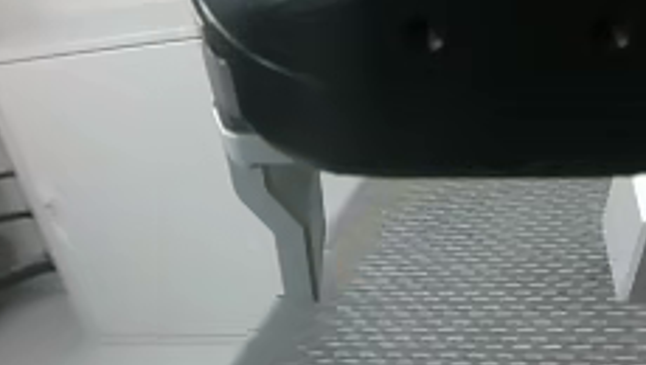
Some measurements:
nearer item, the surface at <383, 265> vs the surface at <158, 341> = the surface at <383, 265>
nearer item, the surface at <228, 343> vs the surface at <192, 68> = the surface at <192, 68>
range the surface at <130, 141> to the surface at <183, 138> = 0.13 m
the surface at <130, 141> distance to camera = 1.81 m
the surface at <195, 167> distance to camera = 1.78 m
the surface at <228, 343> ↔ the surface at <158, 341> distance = 0.21 m
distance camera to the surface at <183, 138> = 1.75 m
